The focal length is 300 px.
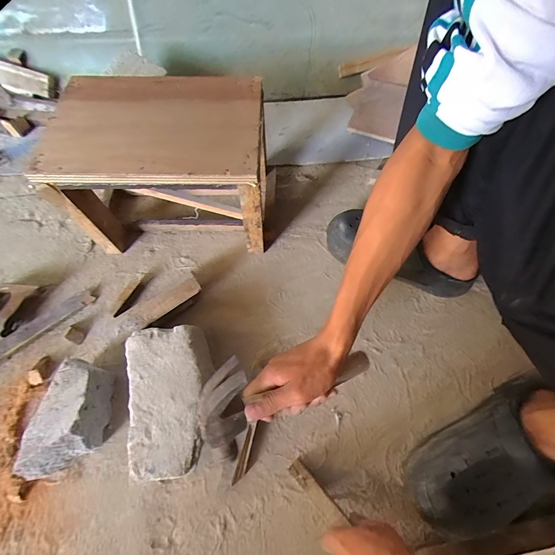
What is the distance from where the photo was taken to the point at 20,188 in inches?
26.05

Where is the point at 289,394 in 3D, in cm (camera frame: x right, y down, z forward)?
(1.3, 12.3, 31.3)

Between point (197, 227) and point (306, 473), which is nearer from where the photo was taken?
point (306, 473)

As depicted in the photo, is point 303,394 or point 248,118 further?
point 248,118

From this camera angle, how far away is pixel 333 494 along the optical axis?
1.387ft

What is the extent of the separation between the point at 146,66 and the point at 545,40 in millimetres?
670

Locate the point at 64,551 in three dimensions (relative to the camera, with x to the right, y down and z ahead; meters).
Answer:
(-0.288, 0.370, 0.403)

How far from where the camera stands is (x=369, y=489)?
16.76 inches

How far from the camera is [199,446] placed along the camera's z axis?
0.40m

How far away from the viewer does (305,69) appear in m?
0.78

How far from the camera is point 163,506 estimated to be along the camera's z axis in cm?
42.2

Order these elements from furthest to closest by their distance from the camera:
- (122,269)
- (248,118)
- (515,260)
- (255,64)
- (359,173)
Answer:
(255,64), (359,173), (122,269), (248,118), (515,260)

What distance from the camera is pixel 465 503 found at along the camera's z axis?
1.196 ft

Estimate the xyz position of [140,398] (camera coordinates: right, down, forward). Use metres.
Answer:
(-0.192, 0.170, 0.420)

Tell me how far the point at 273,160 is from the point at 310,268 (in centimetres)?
28.4

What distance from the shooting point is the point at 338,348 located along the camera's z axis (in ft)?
1.08

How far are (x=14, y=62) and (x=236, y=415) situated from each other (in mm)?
940

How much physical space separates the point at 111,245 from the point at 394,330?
21.66 inches

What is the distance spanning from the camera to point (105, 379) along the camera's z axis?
46.4 cm

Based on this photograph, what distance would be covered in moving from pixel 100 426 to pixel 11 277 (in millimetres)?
359

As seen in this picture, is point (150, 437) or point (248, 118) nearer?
point (150, 437)

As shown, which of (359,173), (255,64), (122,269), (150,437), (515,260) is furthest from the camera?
(255,64)

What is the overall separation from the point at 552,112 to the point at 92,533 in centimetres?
73.6
